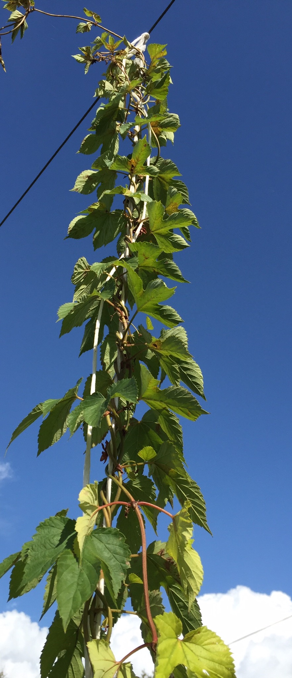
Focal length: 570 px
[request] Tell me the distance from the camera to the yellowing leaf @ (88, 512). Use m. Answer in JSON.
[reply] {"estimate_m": 0.693}
